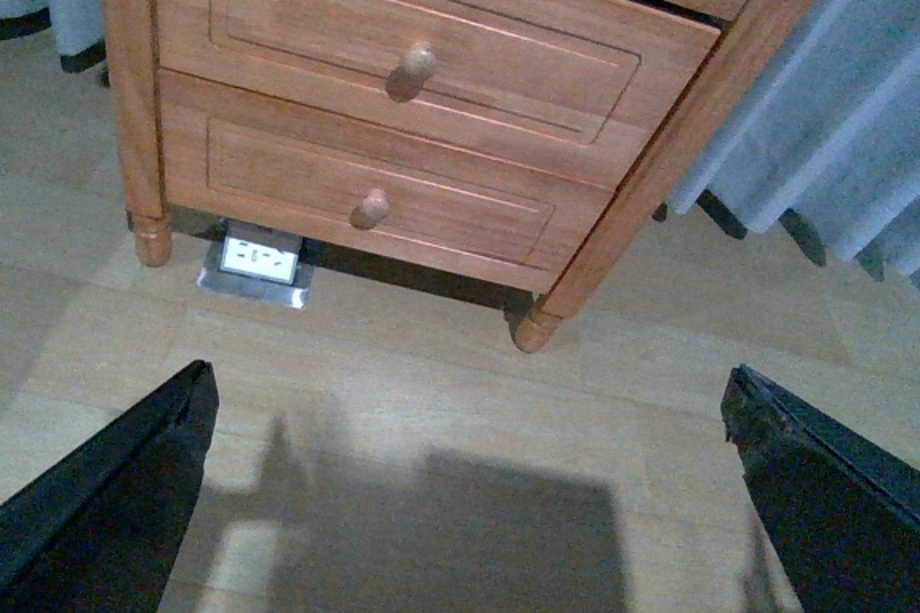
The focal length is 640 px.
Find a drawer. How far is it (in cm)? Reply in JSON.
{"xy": [263, 159], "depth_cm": 52.3}
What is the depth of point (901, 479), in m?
0.074
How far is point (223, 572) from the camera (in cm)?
50.7
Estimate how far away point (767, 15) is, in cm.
39.5
